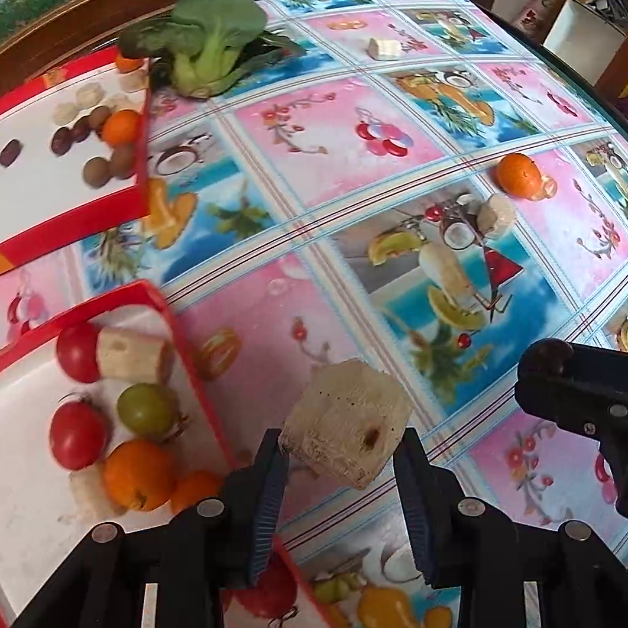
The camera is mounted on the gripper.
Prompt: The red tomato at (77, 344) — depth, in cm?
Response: 14.8 cm.

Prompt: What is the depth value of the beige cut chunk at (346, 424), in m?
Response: 0.101 m.

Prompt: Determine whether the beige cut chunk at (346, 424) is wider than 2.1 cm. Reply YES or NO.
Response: YES.

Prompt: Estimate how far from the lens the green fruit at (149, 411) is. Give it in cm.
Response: 15.2 cm.

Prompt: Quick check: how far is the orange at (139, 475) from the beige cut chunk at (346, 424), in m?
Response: 0.100 m.

